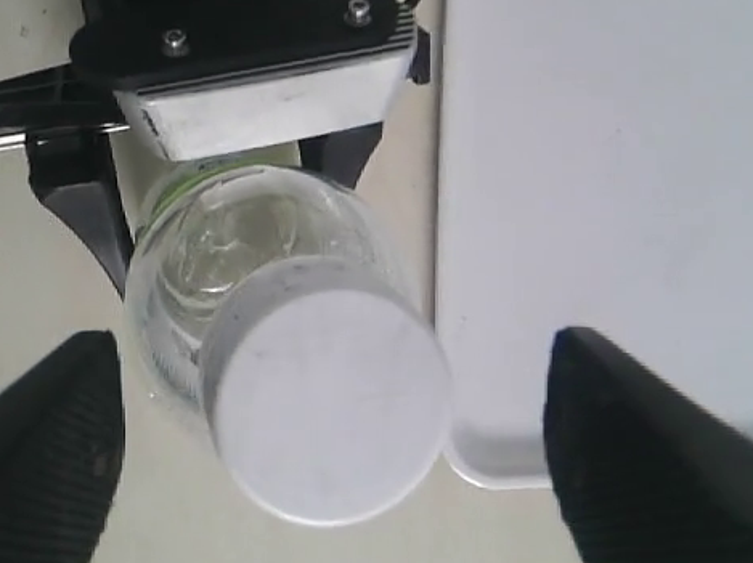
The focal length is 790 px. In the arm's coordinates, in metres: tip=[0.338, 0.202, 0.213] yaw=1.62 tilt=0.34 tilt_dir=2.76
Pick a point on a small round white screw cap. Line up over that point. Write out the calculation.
Small round white screw cap: pixel (328, 413)
Going straight down, the gripper lands at: (338, 389)
Gap right in the image ≈ -0.002 m
Gap up in the image ≈ -0.003 m
Image right, in the arm's axes = (cos(yaw), sin(yaw)) = (cos(1.62), sin(1.62)) = (-0.049, 0.999)
Image up, in the arm's axes = (-sin(yaw), cos(yaw)) = (-0.999, -0.049)
Move = gap right × image right + gap up × image up = -0.002 × (-0.049, 0.999) + (-0.003) × (-0.999, -0.049) = (0.003, -0.002) m
New position = tip + move = (0.338, 0.202) + (0.003, -0.002) = (0.341, 0.200) m
Length of the move = √(0.003² + (-0.002)²) = 0.004 m
Already lined up (within 0.02 m)? 0.004 < 0.02, so yes
